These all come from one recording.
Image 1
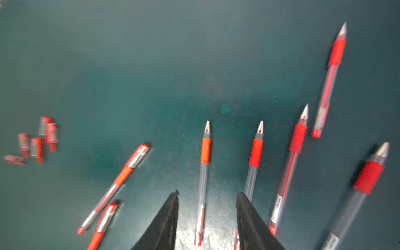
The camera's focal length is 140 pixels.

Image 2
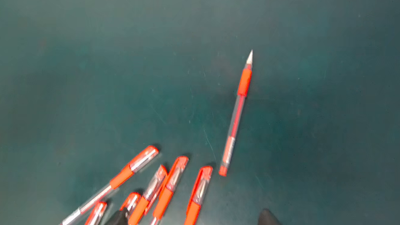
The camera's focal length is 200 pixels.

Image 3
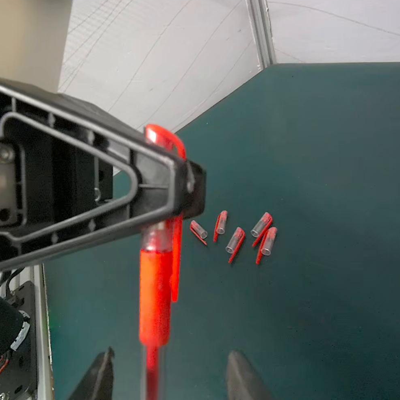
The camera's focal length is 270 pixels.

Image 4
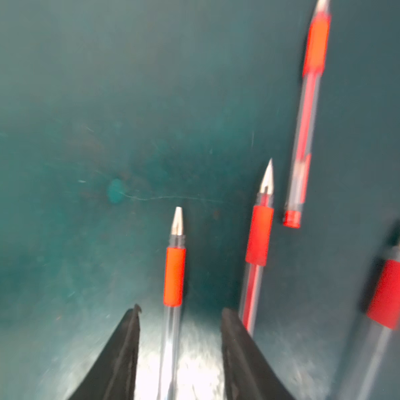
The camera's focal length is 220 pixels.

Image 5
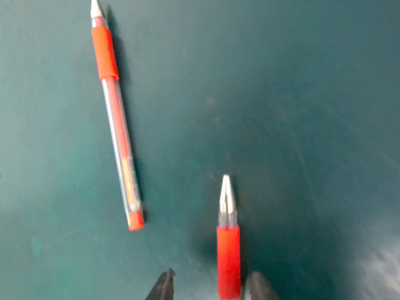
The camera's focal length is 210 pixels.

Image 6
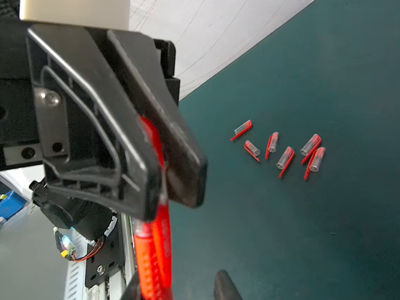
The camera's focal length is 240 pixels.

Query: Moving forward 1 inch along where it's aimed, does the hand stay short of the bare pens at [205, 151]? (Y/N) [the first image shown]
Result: Y
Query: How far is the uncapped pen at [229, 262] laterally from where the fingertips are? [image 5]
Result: 0.4 inches right
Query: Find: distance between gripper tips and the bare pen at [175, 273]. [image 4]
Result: 1.4 inches
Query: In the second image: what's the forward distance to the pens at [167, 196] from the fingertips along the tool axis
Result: 3.7 inches
